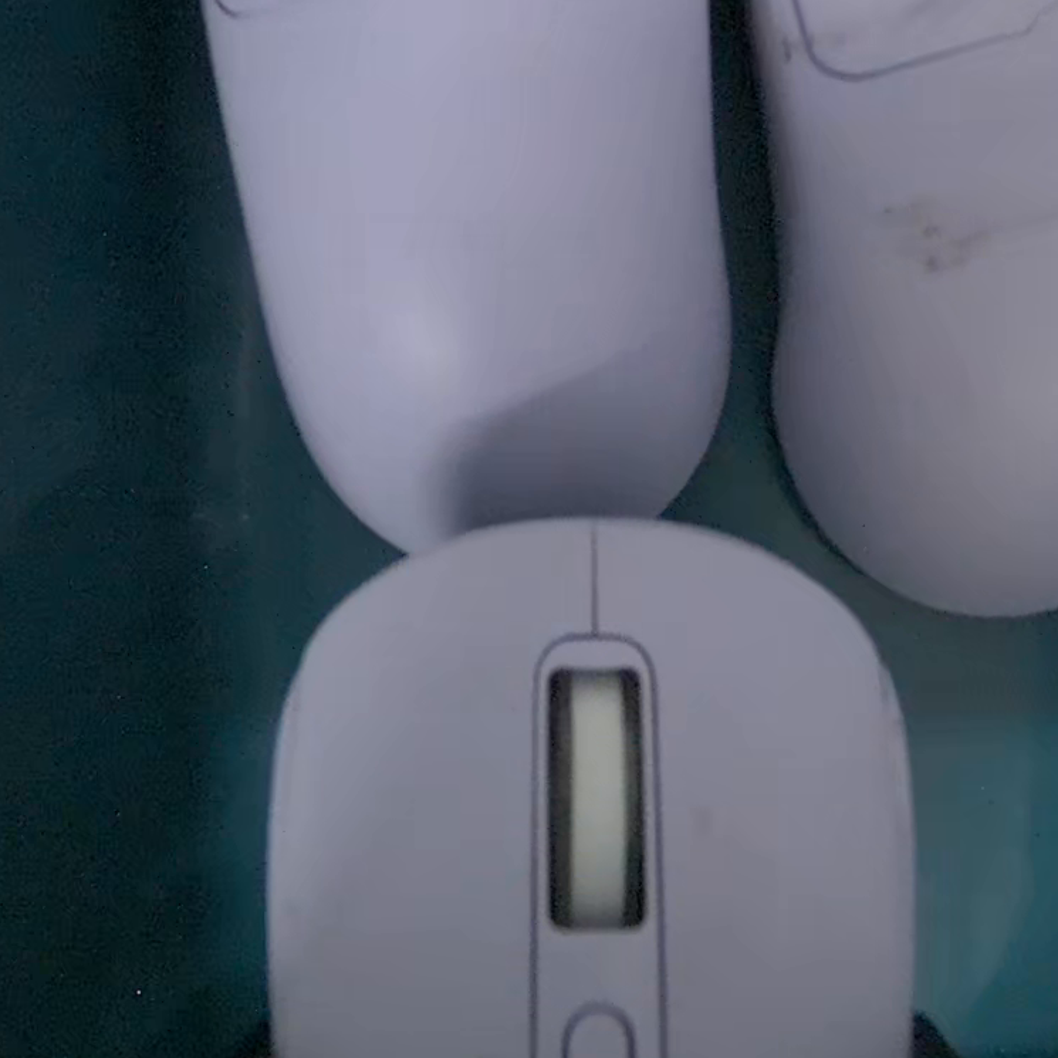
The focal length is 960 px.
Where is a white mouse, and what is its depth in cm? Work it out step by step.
Position in the image: (590, 888)
Edges: (269, 969), (912, 969)
Span in pixels = 912 − 269 = 643 px
Actual span ≈ 5.0 cm
Distance = focal length × actual span / span in pixels = 960 × 5.0 / 643 = 7.5 cm
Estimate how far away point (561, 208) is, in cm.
9.7
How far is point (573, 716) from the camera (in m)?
0.074
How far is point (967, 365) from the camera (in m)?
0.102
